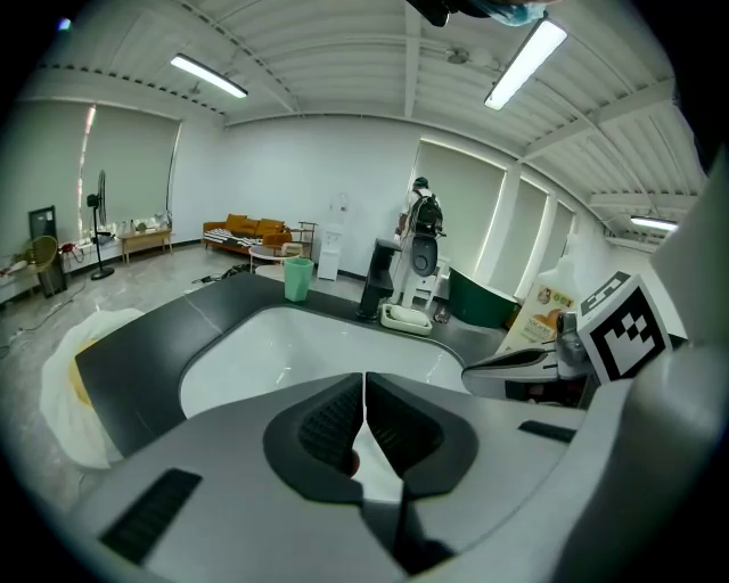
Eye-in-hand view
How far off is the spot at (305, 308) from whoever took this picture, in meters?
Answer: 0.383 m, roughly.
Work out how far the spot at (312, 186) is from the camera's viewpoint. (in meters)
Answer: 2.730 m, roughly.
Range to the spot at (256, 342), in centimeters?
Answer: The depth is 28.7 cm.
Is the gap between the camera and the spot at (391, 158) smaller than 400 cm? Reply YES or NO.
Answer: YES
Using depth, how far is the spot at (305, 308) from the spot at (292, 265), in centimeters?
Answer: Roughly 10.0 cm.
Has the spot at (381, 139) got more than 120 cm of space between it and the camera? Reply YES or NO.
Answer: YES
